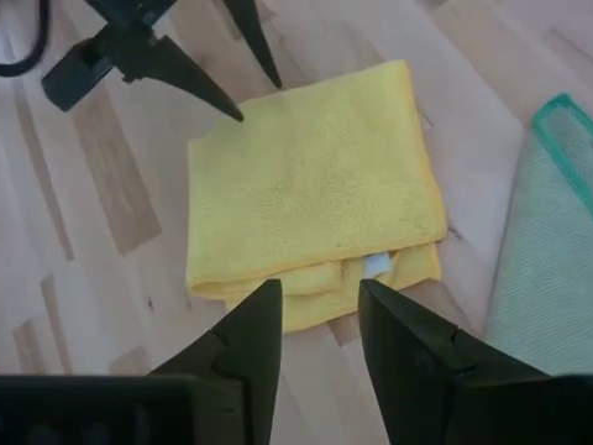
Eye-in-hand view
**Question:** Which is farther from the fingertips of the gripper in this image, the white tag at x=377, y=261 or the teal-stitched hem at x=561, y=103?
**Answer:** the teal-stitched hem

**Question:** which way does the yellow towel at x=314, y=193 need to move to get to the teal-stitched hem at x=561, y=103? left or right?
**Answer:** right

